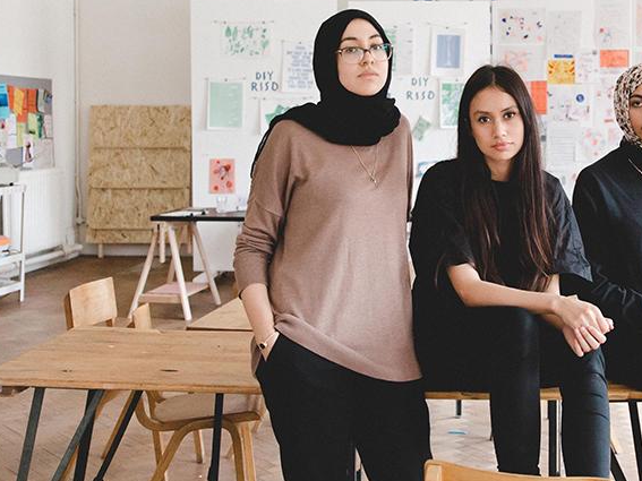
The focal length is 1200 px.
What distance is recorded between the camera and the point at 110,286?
4.67 metres

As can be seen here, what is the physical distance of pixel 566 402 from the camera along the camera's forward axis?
2.95 meters

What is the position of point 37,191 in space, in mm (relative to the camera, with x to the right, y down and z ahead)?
(-2569, -441, 11580)

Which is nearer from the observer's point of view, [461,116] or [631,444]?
[461,116]

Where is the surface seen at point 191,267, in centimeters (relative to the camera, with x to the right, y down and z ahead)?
(-123, 27, 1193)

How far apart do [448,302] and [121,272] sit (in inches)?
342

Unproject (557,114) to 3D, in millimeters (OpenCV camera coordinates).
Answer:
(2048, -1095, 10327)

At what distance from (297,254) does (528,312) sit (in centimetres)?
59

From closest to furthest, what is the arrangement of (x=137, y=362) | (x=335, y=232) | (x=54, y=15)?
(x=335, y=232), (x=137, y=362), (x=54, y=15)

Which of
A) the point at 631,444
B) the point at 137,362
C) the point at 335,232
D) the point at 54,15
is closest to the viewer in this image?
the point at 335,232

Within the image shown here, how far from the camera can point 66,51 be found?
12381 mm

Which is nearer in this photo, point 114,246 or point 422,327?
point 422,327

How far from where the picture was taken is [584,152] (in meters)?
10.3

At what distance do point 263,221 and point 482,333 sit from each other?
2.01ft

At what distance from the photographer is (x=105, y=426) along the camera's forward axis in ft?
19.3

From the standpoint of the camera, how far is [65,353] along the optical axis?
12.0 ft

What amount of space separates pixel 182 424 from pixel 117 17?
891 cm

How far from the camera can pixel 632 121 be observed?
10.9 ft

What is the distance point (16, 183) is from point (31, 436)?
22.9 ft

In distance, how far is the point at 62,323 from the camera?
8.72 metres

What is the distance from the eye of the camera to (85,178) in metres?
12.6

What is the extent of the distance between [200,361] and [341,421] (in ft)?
2.62

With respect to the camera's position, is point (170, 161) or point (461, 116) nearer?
point (461, 116)
